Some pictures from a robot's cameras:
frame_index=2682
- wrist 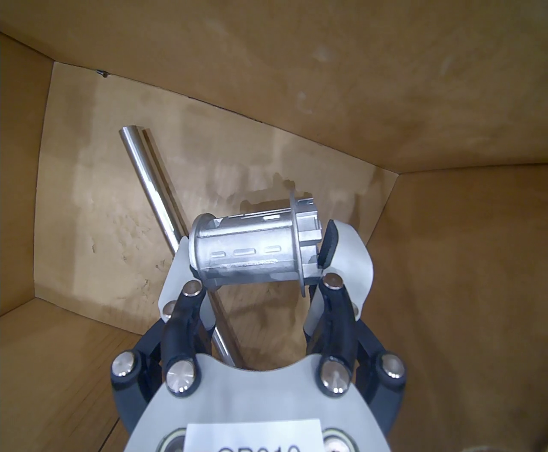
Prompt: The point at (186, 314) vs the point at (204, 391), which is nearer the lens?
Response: The point at (204, 391)

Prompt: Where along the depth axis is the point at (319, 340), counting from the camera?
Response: 7.9 cm

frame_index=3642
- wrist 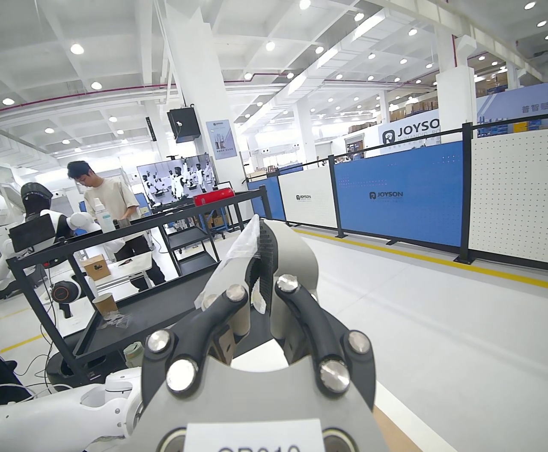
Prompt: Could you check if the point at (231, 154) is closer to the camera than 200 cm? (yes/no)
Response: No

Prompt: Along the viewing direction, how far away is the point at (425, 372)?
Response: 100.4 cm

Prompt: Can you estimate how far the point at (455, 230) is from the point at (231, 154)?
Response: 332.2 cm

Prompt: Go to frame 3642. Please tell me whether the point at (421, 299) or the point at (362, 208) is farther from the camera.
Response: The point at (362, 208)

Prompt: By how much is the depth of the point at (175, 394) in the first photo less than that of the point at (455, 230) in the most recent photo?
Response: 170.0 cm

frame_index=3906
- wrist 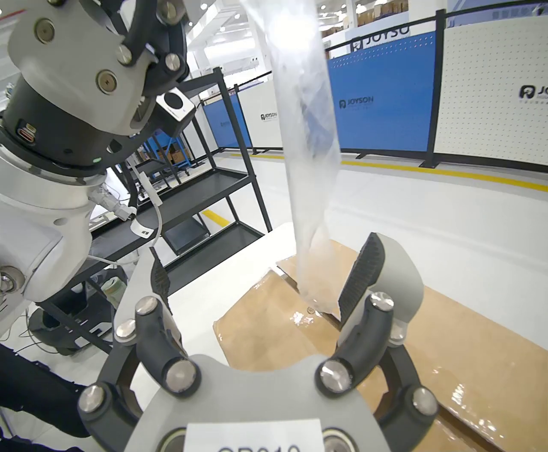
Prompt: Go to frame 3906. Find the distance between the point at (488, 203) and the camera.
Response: 129.2 cm

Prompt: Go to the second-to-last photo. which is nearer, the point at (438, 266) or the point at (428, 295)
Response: The point at (428, 295)

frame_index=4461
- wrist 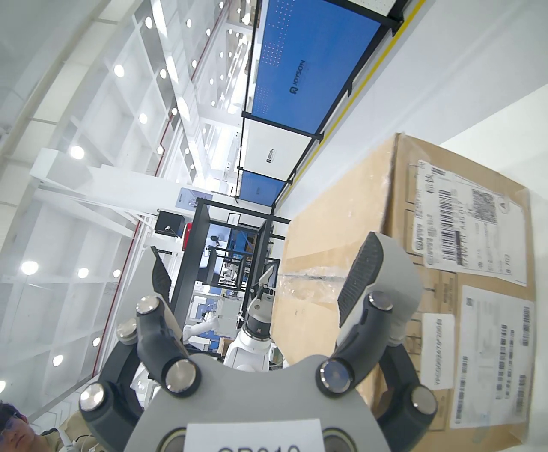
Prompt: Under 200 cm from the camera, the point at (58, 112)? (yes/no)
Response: No

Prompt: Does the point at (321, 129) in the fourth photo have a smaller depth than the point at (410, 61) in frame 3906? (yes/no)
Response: No

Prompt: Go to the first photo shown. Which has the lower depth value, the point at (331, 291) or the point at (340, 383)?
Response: The point at (340, 383)

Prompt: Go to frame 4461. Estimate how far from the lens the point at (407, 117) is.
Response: 122.4 cm

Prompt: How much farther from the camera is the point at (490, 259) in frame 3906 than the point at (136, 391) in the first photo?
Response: 93.8 cm

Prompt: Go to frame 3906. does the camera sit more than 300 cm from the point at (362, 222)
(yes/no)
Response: No

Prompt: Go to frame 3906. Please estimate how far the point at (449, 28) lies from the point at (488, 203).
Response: 125.0 cm

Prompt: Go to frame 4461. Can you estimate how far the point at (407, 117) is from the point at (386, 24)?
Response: 102.0 cm

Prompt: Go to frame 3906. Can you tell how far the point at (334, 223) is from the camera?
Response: 156.6 cm

